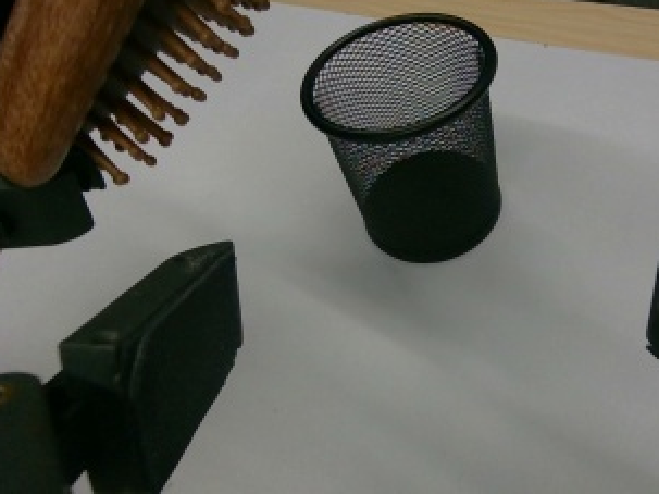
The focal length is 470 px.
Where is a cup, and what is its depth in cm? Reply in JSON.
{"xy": [409, 136], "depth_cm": 18.9}
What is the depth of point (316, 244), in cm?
29.0
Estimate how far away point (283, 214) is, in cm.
31.1
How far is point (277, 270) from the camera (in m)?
0.28
